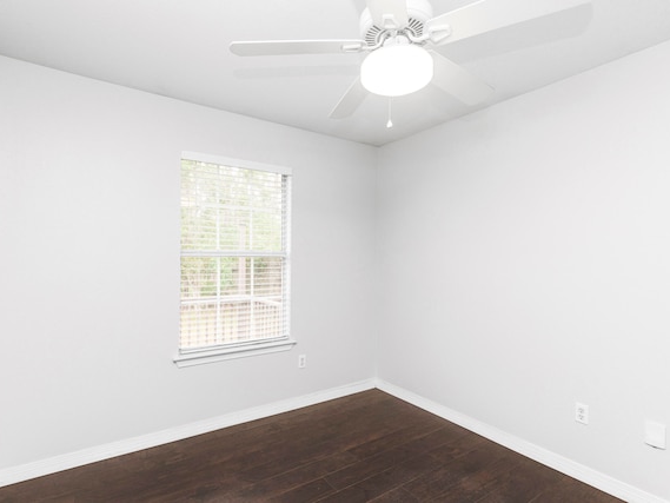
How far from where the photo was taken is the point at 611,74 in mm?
2384

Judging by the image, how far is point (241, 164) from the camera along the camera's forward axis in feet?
10.6

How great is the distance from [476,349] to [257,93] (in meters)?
2.57

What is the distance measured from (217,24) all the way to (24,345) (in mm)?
2203

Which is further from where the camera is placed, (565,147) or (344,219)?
(344,219)

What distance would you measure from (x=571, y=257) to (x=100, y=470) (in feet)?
10.9

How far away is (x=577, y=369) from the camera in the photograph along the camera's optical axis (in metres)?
2.53

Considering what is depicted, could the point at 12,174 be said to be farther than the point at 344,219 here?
No

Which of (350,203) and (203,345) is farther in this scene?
(350,203)

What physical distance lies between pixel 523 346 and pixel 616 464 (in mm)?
813

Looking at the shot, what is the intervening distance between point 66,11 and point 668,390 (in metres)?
3.68

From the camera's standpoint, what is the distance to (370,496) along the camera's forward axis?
2.27m

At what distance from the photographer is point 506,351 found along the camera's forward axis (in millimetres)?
2921

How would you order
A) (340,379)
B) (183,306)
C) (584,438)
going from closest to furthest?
1. (584,438)
2. (183,306)
3. (340,379)

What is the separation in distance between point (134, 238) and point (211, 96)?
1.17m

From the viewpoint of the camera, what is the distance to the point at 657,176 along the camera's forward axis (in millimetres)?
2205

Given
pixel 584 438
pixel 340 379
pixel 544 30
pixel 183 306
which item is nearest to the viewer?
pixel 544 30

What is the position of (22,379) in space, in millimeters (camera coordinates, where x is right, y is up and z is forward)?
(-1905, -783, 2346)

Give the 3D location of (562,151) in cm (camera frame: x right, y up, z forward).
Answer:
(150, 66, 262)

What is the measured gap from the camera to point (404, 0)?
3.96 feet

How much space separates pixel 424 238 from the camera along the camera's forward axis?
142 inches

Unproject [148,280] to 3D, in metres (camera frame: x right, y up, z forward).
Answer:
(-1.34, -0.21, 2.79)

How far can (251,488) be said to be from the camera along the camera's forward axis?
2.32 metres
